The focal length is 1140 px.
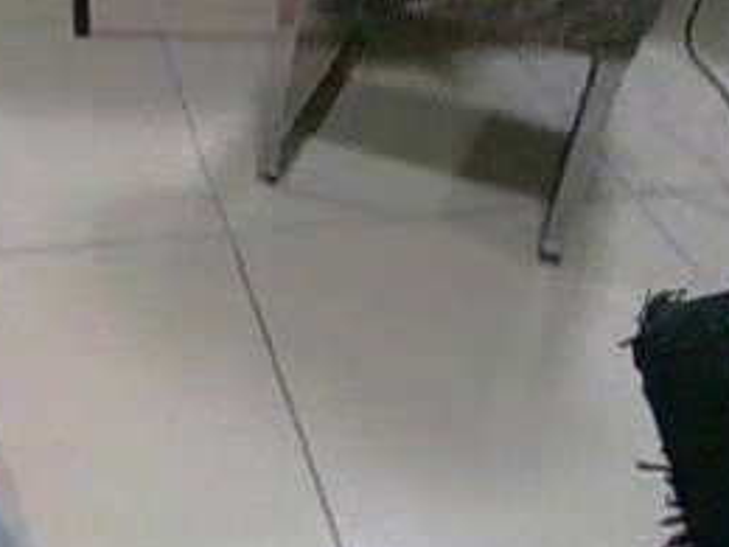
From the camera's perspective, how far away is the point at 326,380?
3.996 feet

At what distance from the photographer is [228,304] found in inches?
50.41

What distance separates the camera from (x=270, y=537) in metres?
1.063

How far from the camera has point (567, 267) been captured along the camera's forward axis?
4.606 ft

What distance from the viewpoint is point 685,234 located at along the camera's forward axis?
58.48 inches

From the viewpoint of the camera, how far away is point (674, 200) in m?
1.533

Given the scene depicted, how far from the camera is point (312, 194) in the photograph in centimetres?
144.8

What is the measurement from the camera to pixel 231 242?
4.458ft
